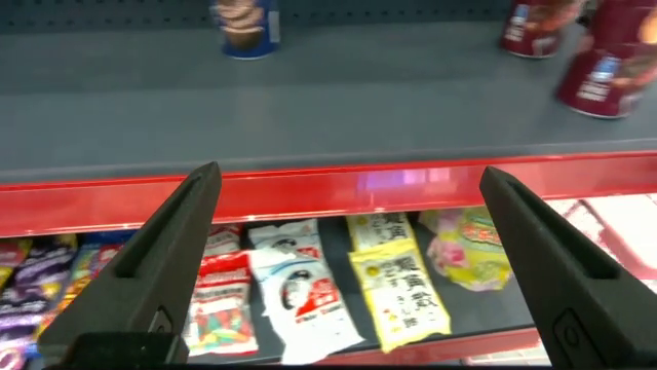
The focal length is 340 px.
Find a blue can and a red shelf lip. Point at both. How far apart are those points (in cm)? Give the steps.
Blue can: at (244, 16), depth ≈ 31.3 cm
Red shelf lip: at (60, 207), depth ≈ 22.1 cm
Offset in the image plane ≈ 19.8 cm
Depth offset = 31.3 - 22.1 = 9.2 cm
Straight-line distance = sqrt(offset in the image plane^2 + depth offset^2) = sqrt(19.8^2 + 9.2^2) = 21.8 cm
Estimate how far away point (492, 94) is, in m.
0.297
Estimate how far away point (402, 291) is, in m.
0.519
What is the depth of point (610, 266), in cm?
8.1
